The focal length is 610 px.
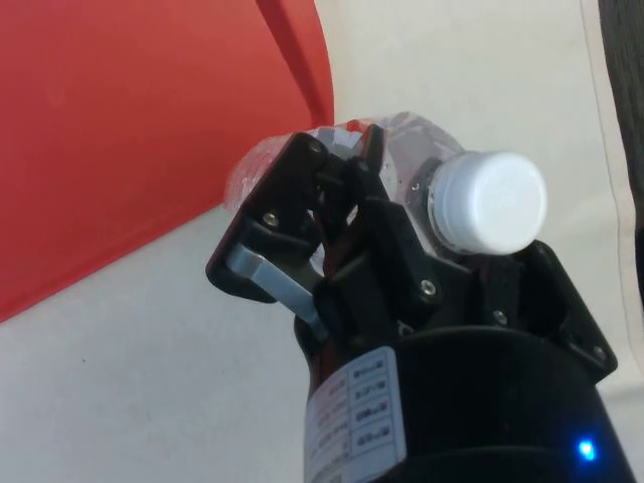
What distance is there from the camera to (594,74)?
533mm

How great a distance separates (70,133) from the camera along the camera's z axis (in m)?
0.465

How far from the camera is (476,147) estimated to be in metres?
0.539

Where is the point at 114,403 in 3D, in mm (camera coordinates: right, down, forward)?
(-196, 141, 577)

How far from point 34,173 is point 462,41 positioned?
35.1cm

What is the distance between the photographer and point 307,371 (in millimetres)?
609

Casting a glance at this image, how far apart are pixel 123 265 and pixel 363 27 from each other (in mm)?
277

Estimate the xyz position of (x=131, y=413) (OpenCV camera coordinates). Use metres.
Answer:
(-0.183, 0.153, 0.586)

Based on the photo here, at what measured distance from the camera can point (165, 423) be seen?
1.967 ft

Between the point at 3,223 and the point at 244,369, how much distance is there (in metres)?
0.246

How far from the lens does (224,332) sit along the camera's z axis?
57.0cm

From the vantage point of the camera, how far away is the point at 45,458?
0.588 m

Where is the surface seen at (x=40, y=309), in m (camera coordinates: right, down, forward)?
(-0.240, 0.048, 0.523)

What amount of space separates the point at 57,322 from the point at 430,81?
37.6 centimetres

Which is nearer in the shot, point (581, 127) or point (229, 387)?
point (581, 127)

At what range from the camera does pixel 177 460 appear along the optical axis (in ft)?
2.040

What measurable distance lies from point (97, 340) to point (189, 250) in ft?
0.390

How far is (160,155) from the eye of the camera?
48.5 cm

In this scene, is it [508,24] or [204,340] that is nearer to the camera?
[508,24]

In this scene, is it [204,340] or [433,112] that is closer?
[433,112]

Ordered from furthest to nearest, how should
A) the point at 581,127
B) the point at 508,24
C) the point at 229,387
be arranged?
the point at 229,387 > the point at 581,127 > the point at 508,24

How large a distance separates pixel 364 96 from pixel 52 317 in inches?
12.75

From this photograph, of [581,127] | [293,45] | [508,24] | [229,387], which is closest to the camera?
[293,45]
